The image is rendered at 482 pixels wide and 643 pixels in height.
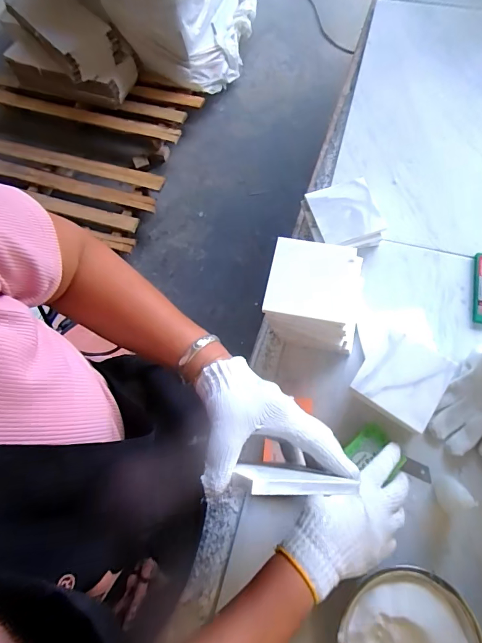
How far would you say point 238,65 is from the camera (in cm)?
183.3

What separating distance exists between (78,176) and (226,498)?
159.0 centimetres

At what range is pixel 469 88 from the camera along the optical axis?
649 millimetres

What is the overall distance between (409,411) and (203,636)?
0.972ft

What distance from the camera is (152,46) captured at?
1.68 m

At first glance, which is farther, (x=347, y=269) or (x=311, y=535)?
(x=347, y=269)

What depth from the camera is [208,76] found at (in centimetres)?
174.8

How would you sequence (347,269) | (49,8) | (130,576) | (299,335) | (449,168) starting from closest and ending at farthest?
(130,576)
(347,269)
(299,335)
(449,168)
(49,8)

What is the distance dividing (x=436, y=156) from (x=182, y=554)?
2.256ft

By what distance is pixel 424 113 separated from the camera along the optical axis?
2.117ft

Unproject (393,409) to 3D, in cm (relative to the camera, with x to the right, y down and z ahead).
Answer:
(18.7, 10.5, 43.5)

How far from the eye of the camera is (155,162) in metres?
1.76

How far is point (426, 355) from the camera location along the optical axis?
17.91 inches

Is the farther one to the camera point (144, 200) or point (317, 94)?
point (317, 94)

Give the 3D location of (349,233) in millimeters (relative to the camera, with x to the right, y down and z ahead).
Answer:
(172, -138, 554)

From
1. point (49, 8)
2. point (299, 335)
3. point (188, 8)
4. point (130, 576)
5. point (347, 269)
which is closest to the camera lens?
point (130, 576)

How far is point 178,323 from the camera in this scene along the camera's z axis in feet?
1.29

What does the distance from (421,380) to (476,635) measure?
261 millimetres

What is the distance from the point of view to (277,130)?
70.32 inches

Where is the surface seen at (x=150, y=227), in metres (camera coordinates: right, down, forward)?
(-0.384, -0.422, 1.688)

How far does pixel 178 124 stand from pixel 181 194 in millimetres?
329

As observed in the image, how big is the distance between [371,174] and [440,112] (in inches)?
7.66

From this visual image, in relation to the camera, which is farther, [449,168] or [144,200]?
[144,200]
